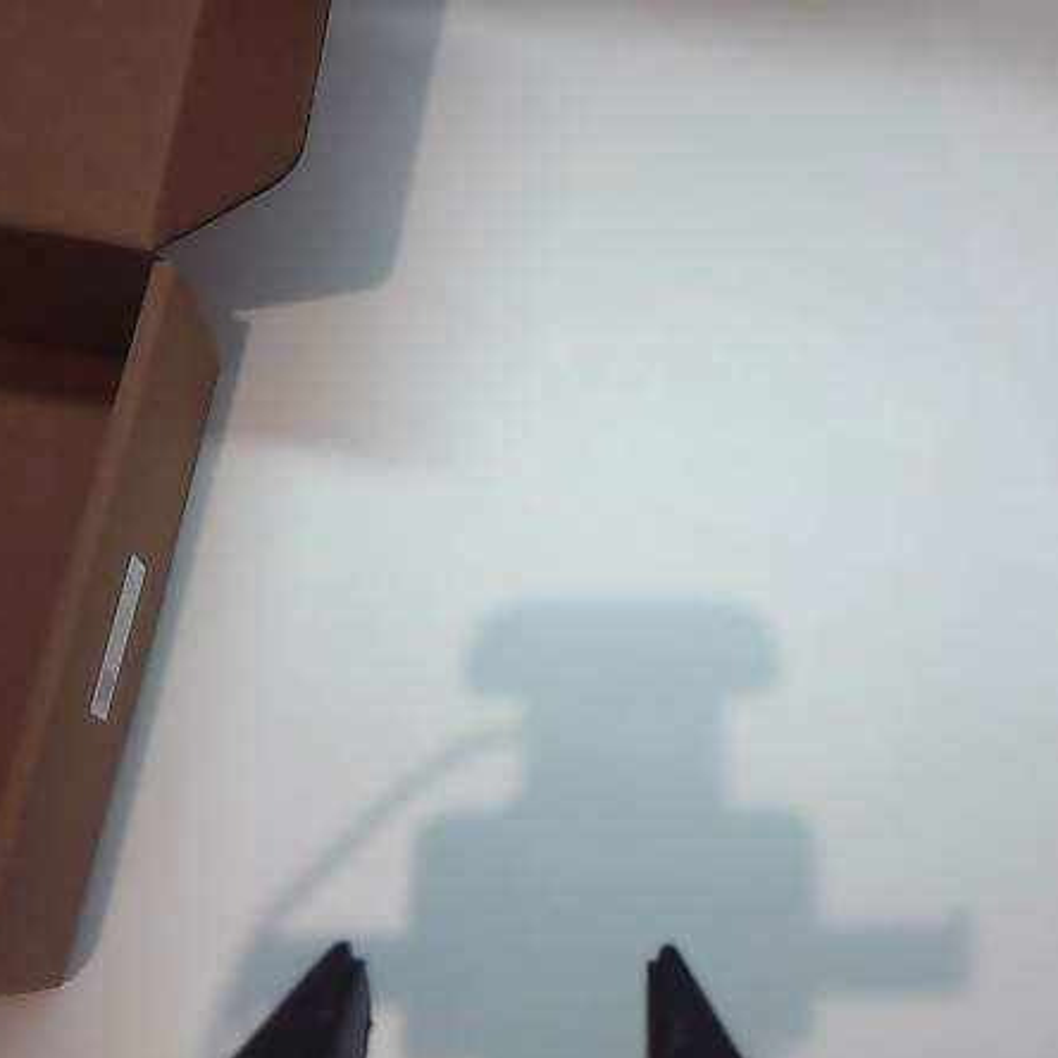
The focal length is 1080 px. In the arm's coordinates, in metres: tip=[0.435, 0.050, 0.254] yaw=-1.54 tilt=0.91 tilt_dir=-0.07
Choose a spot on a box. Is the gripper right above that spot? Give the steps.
Box: pixel (29, 144)
Where the gripper would land: (481, 976)
Gap right in the picture ~ -0.134 m
Gap up in the picture ~ 0.208 m
Picture right, in the arm's axes = (cos(yaw), sin(yaw)) = (cos(-1.54), sin(-1.54)) = (0.031, -1.000)
Picture up, in the arm's axes = (-sin(yaw), cos(yaw)) = (1.000, 0.031)
Move = gap right * picture right + gap up * picture up = -0.134 * (0.031, -1.000) + 0.208 * (1.000, 0.031) = (0.204, 0.140) m
Goal = tip + move = (0.435, 0.050) + (0.204, 0.140) = (0.639, 0.190) m
Length of the move = sqrt(0.204**2 + 0.140**2) = 0.247 m
Lined up (within 0.02 m)? 0.247 >= 0.02, so no
